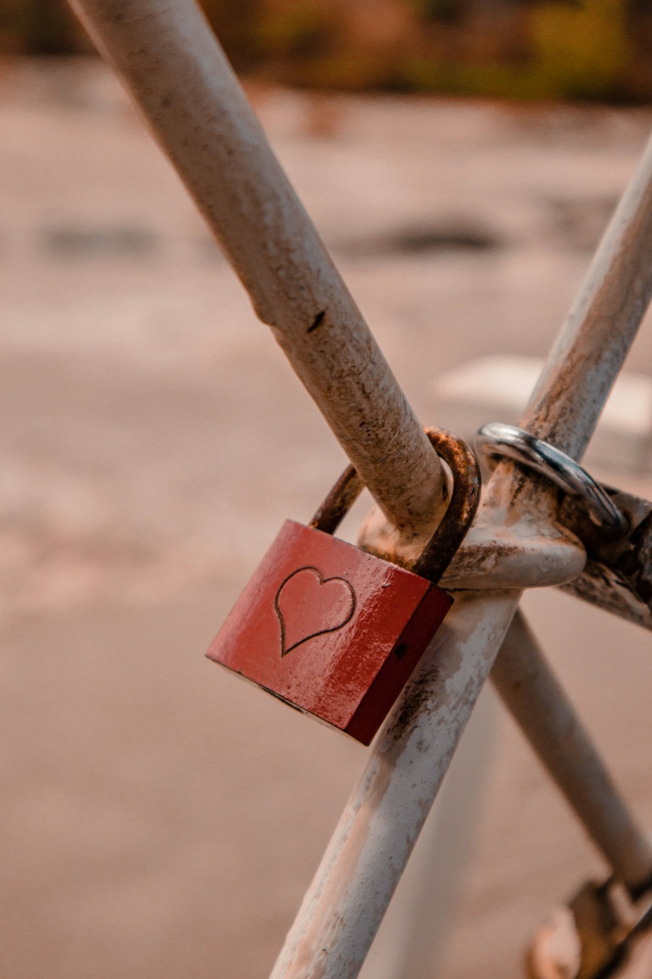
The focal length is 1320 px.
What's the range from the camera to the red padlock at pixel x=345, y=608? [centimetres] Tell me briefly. Roughly 26.9 centimeters from the viewpoint.
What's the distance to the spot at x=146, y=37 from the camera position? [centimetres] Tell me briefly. Looks like 19.2 centimeters.
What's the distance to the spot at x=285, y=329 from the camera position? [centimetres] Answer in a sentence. The spot at x=285, y=329 sits about 21.7 centimeters away.
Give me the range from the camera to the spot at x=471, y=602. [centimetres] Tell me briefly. Around 26.6 centimeters.
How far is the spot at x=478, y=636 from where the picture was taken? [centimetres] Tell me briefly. 26.2 centimeters or so.
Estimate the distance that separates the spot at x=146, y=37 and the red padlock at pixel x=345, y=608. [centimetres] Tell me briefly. 12.2 centimeters or so.
